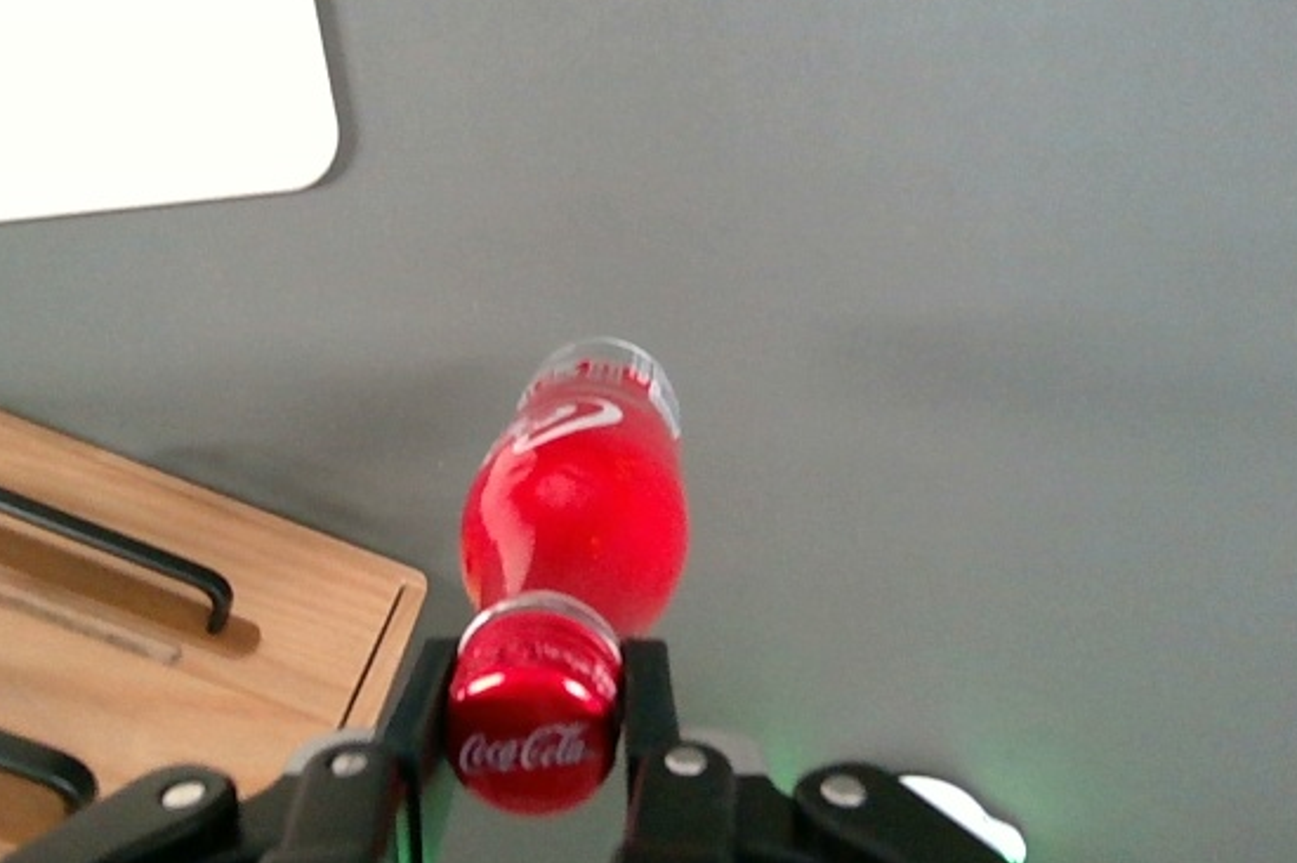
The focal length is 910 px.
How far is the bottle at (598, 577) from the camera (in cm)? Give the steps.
Physical size ≈ 4.5 cm
Edge pixels: (463, 566), (675, 584)
Apparent size = sqrt((675 - 463)^2 + (584 - 566)^2) = 213 px
Distance from the camera = focal length * physical size / apparent size = 910 * 4.5 / 213 = 19.2 cm
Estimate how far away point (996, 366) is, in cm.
57.3
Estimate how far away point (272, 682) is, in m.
0.48
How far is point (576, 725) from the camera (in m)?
0.13
